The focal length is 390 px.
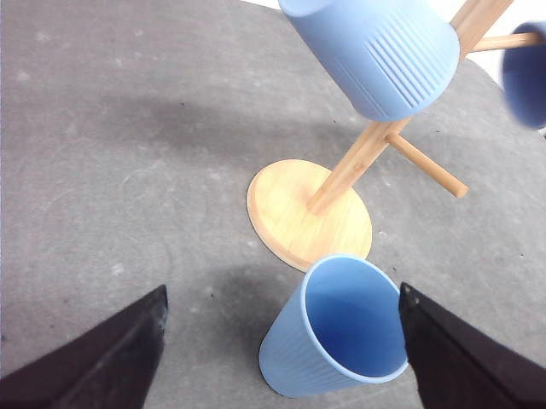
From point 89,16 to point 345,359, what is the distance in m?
0.499

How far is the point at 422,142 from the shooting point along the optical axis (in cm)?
64.6

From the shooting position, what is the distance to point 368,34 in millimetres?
215

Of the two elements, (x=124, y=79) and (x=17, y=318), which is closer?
(x=17, y=318)

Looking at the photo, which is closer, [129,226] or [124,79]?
[129,226]

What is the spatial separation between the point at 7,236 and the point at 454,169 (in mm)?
601

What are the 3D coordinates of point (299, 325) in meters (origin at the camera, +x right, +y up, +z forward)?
(0.010, -0.074, 0.238)

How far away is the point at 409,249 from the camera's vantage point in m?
0.475

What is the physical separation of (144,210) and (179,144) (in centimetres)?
9.9

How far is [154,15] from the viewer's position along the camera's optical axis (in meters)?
0.550

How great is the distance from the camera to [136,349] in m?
0.100

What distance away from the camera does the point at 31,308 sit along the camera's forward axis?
0.274m

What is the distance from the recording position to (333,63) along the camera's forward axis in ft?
0.777

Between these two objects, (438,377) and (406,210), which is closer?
(438,377)

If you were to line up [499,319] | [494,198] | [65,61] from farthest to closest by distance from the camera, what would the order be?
[494,198]
[499,319]
[65,61]

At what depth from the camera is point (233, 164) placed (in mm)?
439

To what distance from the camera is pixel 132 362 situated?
9.9 centimetres

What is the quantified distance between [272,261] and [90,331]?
0.291m

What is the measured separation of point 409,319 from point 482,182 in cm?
61.2

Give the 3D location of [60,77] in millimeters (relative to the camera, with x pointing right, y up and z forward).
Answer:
(-236, 134, 412)

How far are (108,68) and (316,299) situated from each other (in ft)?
1.163

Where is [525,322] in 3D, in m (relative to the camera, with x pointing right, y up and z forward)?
(0.297, -0.146, 0.480)

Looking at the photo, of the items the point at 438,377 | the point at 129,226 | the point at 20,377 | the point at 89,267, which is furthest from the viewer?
the point at 129,226
